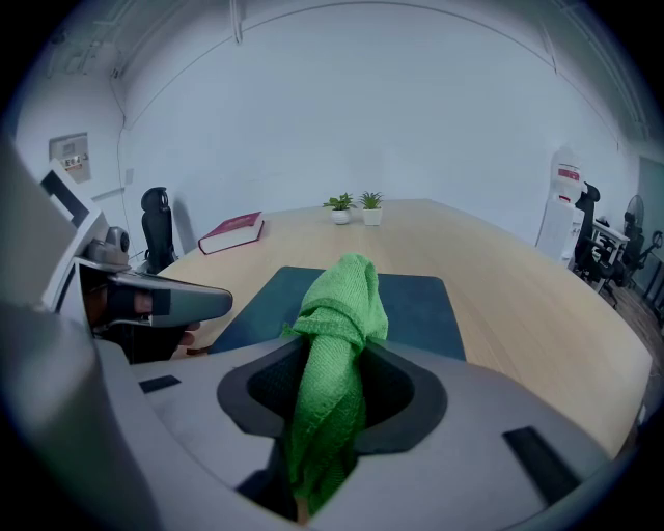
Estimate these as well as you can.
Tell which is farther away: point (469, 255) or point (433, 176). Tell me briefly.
Point (433, 176) sits farther back.
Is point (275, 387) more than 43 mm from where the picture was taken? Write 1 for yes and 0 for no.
1
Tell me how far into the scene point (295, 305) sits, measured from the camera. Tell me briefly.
Approximately 156 mm.
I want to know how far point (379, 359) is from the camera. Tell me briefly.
71 mm.
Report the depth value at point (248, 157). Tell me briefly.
Somewhere near 801 mm.
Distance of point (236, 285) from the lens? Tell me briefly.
Approximately 233 mm.
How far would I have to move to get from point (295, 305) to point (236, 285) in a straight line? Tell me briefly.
Around 144 mm, point to point.
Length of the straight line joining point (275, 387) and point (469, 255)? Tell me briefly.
327 mm or so.
